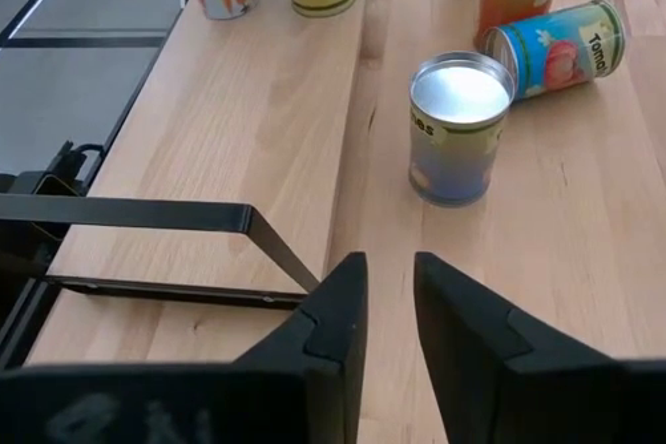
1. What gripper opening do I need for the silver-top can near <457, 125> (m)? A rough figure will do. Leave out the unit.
0.06
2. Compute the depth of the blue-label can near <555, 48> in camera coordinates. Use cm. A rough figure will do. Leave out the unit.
35
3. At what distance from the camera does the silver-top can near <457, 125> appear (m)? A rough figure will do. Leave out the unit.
0.27
